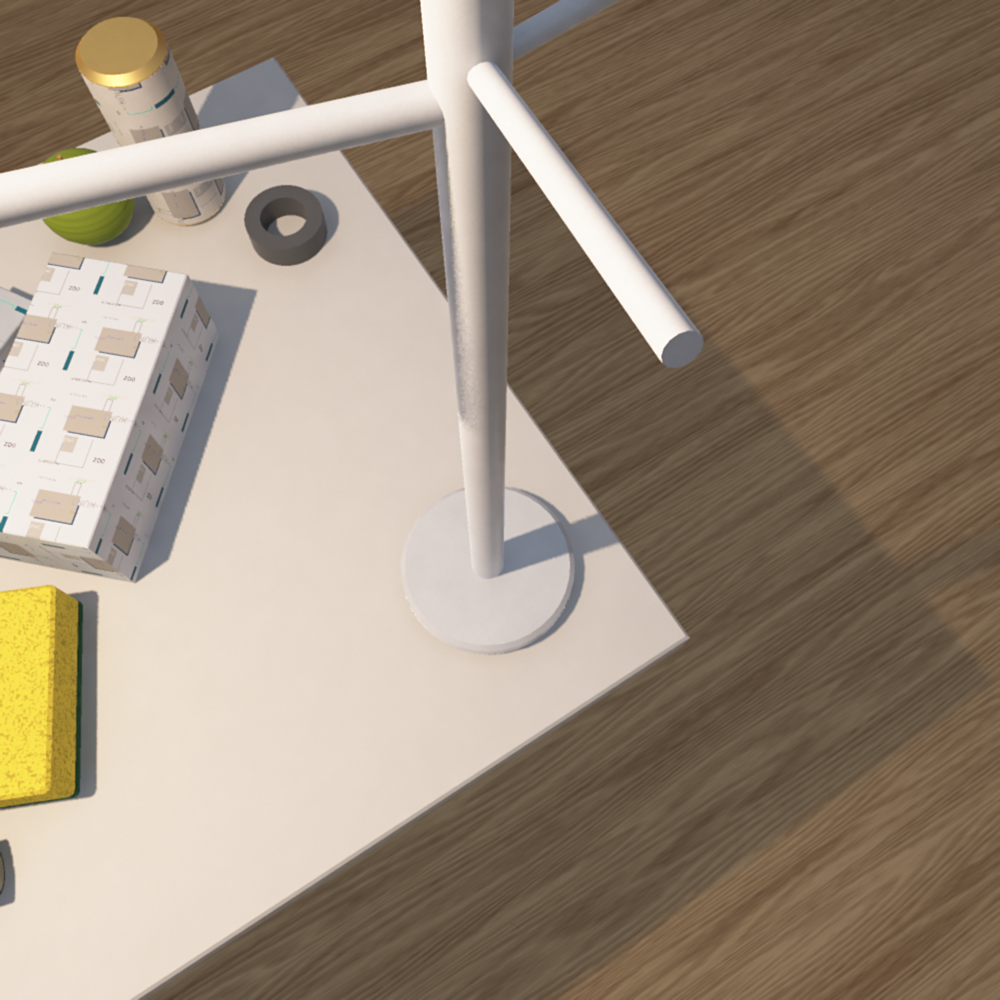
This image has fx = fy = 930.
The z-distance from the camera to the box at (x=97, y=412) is 526 millimeters.
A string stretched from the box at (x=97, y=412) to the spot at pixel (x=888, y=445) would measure 1330 millimeters.
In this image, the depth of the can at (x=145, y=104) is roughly 550 millimeters.
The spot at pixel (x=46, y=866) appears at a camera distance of 505 millimeters.
